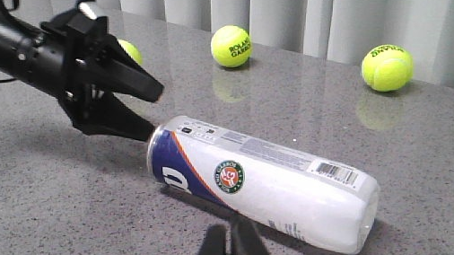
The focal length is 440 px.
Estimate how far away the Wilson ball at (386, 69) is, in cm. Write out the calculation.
Physical size ~ 6.4 cm
Edges: (386, 45), (386, 91)
Size in the image = 91 - 45 = 46 px
Distance = focal length * physical size / size in the image = 440 * 6.4 / 46 = 61.2 cm
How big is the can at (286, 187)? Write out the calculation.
Physical size ~ 21.5 cm
Edges: (152, 134), (372, 222)
Size in the image = sqrt((372 - 152)**2 + (222 - 134)**2) = 237 px
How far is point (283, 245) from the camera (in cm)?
39.1
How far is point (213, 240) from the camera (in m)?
0.101
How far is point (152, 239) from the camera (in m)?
0.402
